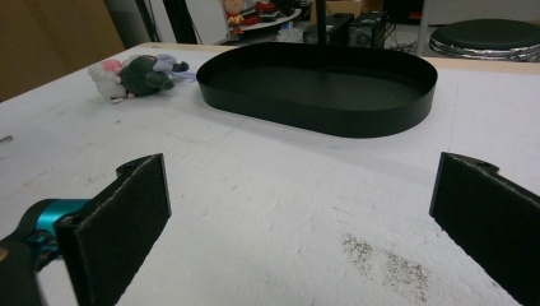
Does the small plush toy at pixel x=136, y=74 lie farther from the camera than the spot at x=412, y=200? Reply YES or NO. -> YES
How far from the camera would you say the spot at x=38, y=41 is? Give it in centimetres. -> 128.5 centimetres
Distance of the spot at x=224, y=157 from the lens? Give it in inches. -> 10.5 inches
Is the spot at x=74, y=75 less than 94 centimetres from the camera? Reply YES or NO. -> YES
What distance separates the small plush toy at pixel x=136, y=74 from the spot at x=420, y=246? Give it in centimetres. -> 38.9 centimetres
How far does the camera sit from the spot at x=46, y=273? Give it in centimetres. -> 19.2 centimetres
